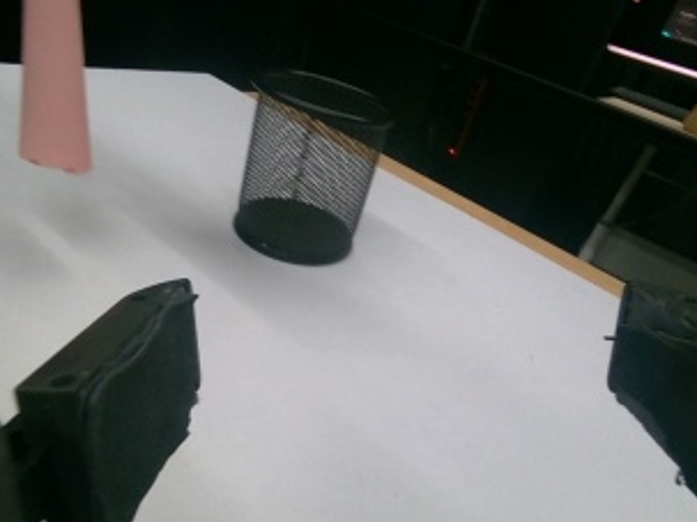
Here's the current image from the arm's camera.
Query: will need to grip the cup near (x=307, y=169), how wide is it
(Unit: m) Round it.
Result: 0.08 meters
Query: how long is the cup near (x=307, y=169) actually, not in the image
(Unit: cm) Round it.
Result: 13 centimeters
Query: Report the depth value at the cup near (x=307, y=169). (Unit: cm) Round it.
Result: 29 centimeters
